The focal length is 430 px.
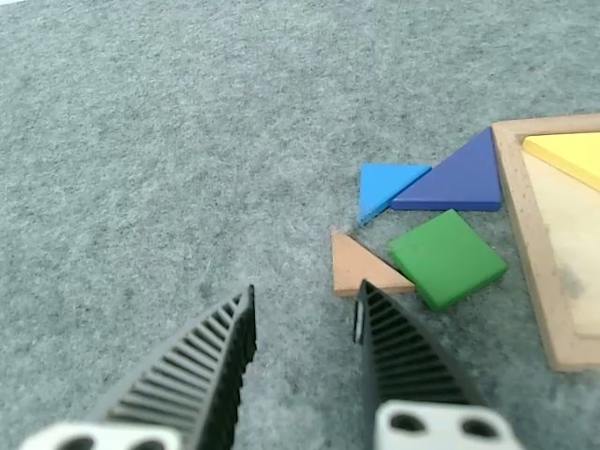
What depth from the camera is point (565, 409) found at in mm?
149

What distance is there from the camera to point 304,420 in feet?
0.501

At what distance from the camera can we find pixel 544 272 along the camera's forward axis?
0.167 metres

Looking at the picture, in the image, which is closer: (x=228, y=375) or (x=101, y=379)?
(x=228, y=375)

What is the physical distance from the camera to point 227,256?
185mm

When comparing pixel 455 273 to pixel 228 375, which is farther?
pixel 455 273

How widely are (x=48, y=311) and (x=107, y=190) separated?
6.1 centimetres

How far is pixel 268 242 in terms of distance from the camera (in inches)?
7.40

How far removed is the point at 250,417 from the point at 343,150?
0.128 meters

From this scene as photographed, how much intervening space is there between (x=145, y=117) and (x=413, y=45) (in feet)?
0.513

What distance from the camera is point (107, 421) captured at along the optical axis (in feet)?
0.252

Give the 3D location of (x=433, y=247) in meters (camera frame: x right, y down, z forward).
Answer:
(0.058, 0.011, 0.173)

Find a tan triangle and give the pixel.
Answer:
[361,272]

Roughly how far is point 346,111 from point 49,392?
18.6 centimetres

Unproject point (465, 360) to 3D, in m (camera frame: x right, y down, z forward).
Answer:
(0.065, 0.052, 0.159)

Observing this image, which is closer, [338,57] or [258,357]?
[258,357]

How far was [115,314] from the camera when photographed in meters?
0.176

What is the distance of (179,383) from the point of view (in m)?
0.087
